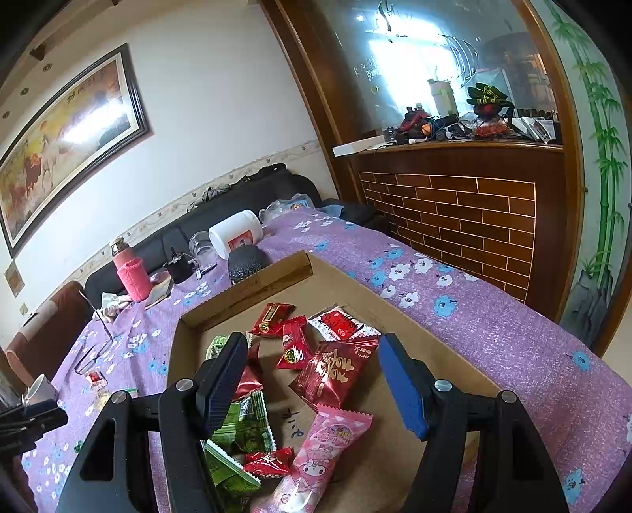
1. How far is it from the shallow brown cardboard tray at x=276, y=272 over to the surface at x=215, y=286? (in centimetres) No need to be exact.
About 18 centimetres
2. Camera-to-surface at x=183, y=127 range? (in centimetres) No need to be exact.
About 133 centimetres
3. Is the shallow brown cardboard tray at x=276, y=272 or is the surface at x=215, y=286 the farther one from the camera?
The surface at x=215, y=286
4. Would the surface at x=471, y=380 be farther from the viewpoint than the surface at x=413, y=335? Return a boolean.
False
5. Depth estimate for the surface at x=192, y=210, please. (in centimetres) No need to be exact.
About 147 centimetres
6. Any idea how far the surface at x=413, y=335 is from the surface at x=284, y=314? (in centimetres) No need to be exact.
About 16 centimetres
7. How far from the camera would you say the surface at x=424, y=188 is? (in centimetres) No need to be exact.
About 82 centimetres
